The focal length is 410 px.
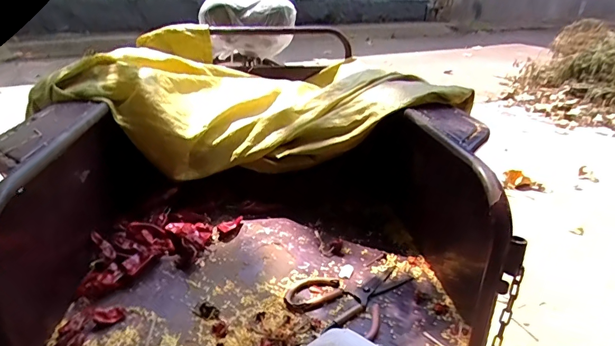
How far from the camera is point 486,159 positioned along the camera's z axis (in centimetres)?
202.5

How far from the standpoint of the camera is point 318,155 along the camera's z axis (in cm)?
76.8

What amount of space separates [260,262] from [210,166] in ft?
0.72

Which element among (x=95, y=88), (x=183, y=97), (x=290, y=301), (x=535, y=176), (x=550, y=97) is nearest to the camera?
(x=290, y=301)

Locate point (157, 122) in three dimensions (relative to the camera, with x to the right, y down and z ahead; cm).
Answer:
(-26.2, -8.8, 71.7)

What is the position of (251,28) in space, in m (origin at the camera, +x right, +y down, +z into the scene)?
(-0.135, -0.349, 0.996)

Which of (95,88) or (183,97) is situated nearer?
(95,88)

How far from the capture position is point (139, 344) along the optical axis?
0.51 meters

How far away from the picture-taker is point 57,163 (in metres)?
0.56

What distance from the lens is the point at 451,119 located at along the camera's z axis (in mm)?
617

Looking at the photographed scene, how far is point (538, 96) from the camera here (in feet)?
8.40

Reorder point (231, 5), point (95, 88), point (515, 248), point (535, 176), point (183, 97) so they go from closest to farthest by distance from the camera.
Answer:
point (515, 248), point (95, 88), point (183, 97), point (231, 5), point (535, 176)

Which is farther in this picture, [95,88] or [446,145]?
[95,88]

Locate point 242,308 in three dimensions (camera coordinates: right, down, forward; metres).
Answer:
(-0.090, 0.187, 0.567)

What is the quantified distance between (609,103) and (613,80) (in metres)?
0.13

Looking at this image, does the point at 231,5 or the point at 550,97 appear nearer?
the point at 231,5

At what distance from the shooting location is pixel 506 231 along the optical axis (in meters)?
0.44

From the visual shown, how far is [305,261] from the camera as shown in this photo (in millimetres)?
668

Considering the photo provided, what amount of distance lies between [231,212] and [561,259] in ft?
3.93

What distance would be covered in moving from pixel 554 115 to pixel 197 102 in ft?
7.70

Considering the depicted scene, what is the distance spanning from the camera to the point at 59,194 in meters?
0.58

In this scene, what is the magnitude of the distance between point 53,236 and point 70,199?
0.07 m

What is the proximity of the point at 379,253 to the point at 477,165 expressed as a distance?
0.27 metres
